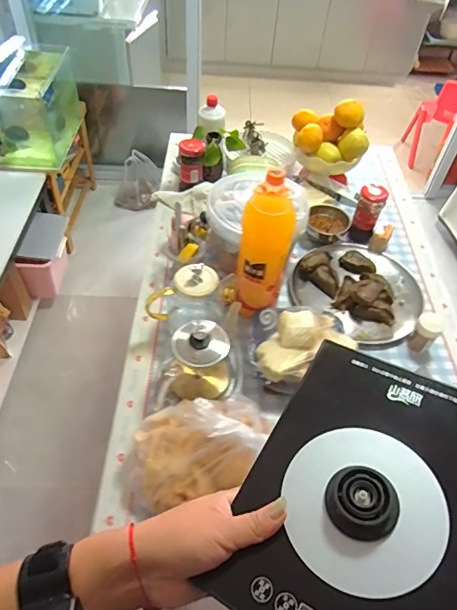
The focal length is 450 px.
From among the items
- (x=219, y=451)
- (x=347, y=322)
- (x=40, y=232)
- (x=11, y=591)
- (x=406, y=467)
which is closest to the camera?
(x=11, y=591)

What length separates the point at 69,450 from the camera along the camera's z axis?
67.54 inches

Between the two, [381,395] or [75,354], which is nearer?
[381,395]

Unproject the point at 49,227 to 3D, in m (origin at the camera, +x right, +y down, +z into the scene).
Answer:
(-0.733, -0.319, 1.832)

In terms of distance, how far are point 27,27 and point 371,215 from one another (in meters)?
1.562

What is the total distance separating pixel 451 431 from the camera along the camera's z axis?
0.394m

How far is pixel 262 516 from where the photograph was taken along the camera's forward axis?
1.157ft

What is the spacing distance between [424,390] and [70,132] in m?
1.846

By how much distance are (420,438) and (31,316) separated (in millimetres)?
1680

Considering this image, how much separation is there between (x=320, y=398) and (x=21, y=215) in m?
1.398

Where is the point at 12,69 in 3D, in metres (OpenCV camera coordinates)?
(-0.782, -0.853, 1.618)

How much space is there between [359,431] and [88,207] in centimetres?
207.3

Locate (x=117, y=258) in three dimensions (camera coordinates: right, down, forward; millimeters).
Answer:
(-512, -215, 2069)

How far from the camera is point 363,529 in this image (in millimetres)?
342

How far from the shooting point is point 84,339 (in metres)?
1.887

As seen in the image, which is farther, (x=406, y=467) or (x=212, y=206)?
(x=212, y=206)

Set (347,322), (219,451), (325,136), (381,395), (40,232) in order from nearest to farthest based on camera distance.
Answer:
(381,395) < (219,451) < (347,322) < (325,136) < (40,232)

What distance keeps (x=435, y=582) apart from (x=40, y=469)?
1614mm

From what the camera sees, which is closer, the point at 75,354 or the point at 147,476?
the point at 147,476

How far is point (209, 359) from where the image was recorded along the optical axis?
2.391ft

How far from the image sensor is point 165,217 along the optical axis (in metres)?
1.110

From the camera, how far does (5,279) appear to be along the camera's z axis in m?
1.423

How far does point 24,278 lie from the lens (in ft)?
5.674
